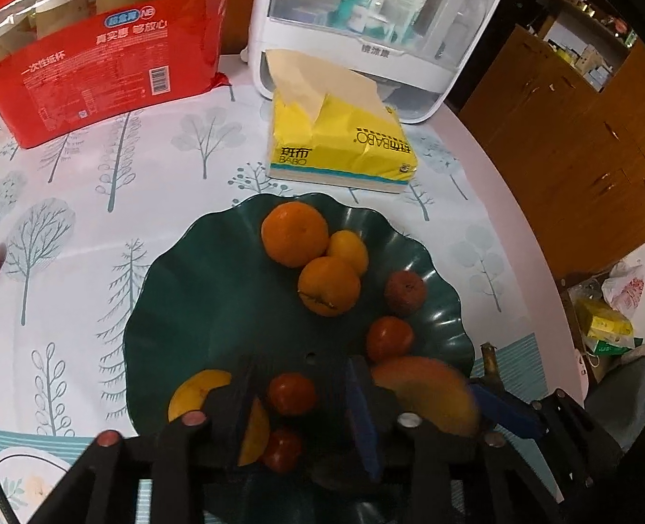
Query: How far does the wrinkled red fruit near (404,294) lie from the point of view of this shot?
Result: ~20.3 cm
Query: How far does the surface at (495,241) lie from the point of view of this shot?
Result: ~31.3 cm
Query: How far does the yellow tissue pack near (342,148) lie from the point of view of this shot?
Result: ~23.5 cm
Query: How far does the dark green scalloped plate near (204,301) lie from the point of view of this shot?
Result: ~18.4 cm
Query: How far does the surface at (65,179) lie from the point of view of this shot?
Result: ~20.4 cm
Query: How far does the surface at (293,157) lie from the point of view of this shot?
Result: ~23.7 cm
